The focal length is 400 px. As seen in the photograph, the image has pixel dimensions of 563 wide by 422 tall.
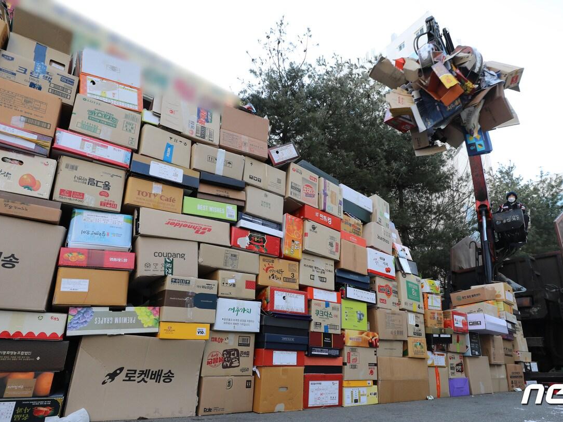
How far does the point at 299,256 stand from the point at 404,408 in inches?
67.7

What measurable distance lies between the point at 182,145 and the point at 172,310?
1459 millimetres

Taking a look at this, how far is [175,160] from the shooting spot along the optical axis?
351 cm

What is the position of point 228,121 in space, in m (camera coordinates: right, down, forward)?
(-0.52, -0.89, 4.01)

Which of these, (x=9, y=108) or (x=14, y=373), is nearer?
(x=14, y=373)

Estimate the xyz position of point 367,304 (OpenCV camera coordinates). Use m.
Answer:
(0.97, 1.05, 4.39)

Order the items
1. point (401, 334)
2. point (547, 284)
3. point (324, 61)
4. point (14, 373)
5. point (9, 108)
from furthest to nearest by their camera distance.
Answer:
1. point (324, 61)
2. point (547, 284)
3. point (401, 334)
4. point (9, 108)
5. point (14, 373)

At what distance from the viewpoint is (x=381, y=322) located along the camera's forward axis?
168 inches

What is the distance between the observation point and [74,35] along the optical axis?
363 cm

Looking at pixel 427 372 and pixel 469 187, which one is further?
pixel 469 187

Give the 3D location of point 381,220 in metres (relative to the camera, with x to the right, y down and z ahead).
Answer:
(1.31, 0.12, 5.11)

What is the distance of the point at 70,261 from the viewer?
2797 millimetres

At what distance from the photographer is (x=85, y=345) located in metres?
2.68

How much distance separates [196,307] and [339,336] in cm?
152

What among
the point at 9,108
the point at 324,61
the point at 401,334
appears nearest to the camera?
the point at 9,108

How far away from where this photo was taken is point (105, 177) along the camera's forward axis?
3.16m

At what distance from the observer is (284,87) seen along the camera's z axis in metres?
8.24

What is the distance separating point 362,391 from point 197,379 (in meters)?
1.76

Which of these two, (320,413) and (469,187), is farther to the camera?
(469,187)

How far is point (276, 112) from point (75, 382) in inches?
243

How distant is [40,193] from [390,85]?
4.34m

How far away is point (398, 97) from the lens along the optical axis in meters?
5.10

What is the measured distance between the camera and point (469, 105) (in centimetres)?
544
